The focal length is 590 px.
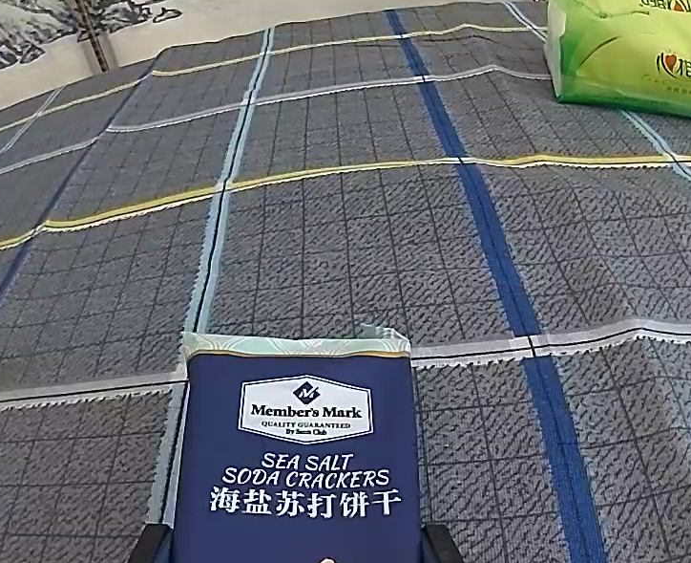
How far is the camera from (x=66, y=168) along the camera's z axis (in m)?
0.329

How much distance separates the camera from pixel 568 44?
10.65 inches

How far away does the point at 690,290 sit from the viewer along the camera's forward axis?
0.580 ft

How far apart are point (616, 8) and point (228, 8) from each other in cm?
44.5

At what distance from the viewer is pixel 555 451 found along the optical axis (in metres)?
0.138

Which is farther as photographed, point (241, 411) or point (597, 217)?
point (597, 217)

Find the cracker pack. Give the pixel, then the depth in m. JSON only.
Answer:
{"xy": [301, 561], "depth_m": 0.103}

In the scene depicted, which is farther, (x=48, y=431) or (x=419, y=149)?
(x=419, y=149)

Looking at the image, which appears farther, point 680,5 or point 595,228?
point 680,5

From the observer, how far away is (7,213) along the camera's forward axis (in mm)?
301

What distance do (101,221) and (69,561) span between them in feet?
0.569

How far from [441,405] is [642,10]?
0.250m

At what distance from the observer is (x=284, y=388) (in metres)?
0.132

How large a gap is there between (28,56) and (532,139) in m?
0.604

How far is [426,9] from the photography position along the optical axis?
47.4cm

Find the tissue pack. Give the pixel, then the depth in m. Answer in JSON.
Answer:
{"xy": [663, 54], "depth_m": 0.252}

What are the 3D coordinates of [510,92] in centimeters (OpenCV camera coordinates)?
(9.1, -10.7, 30.7)

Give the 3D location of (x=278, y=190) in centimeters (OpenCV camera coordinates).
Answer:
(-2.9, -4.0, 25.5)

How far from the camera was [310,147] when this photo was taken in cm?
28.3
